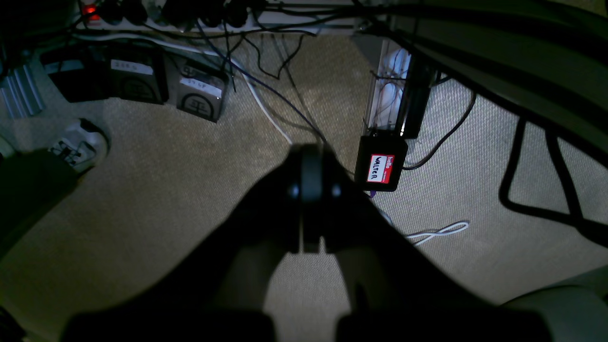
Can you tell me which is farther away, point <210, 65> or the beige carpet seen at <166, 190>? the beige carpet seen at <166, 190>
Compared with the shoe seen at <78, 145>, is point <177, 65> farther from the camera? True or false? false
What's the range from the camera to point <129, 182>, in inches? ~28.9 inches
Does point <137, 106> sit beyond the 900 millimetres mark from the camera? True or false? false
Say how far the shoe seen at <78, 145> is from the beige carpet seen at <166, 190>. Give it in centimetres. ~23.3 centimetres
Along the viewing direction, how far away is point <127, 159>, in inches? ~27.3 inches
